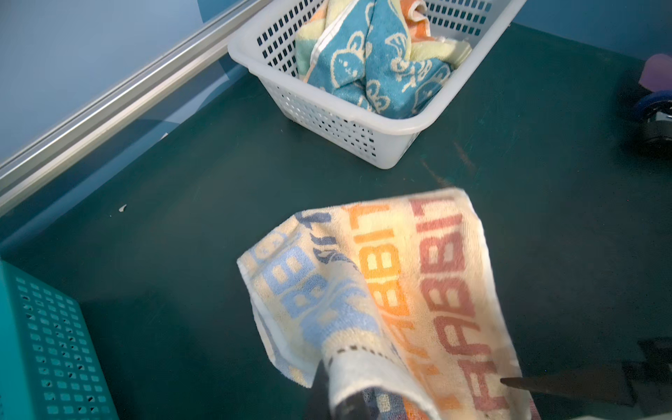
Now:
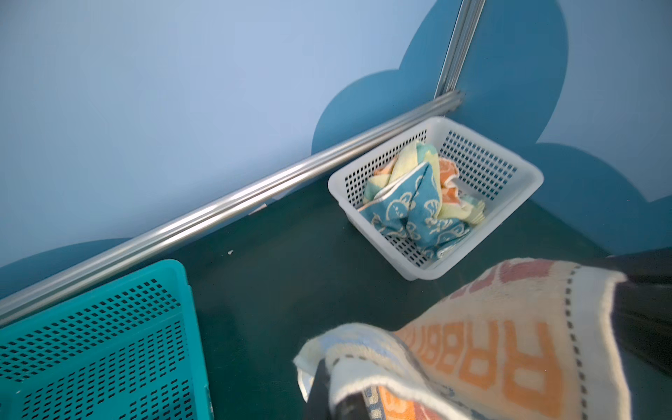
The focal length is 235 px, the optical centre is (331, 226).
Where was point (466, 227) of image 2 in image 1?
[453, 69]
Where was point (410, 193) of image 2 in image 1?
[360, 33]
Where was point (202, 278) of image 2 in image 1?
[88, 256]
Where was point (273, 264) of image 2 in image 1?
[190, 206]
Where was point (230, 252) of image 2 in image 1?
[122, 208]
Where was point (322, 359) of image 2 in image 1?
on the gripper
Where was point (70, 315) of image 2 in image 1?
out of view
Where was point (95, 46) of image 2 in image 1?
out of view
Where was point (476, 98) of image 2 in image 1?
out of view
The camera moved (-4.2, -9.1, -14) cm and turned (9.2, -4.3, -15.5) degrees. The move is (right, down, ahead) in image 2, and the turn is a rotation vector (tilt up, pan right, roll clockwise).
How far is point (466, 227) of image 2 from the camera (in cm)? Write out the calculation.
Same point in image 1: (453, 69)
Lens distortion: small, but non-square pixels can throw off triangulation
Depth ≈ 46.2 cm
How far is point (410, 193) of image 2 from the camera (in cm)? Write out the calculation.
Same point in image 1: (360, 33)
Lens distortion: small, but non-square pixels can throw off triangulation
Depth ≈ 44.6 cm
